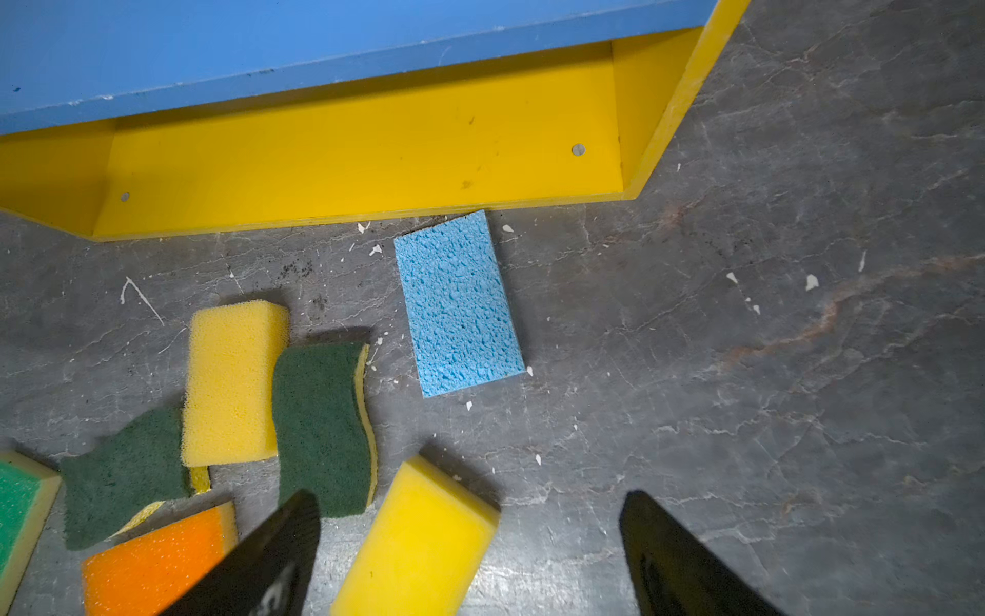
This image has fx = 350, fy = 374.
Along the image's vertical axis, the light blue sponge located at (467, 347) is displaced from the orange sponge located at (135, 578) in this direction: up.
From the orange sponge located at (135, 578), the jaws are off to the right as seen in the photo.
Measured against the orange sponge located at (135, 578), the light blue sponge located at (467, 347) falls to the right in the image.
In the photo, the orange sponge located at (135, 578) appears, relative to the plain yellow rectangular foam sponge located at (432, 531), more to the left.
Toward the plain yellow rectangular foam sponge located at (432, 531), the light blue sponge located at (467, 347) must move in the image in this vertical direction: down.
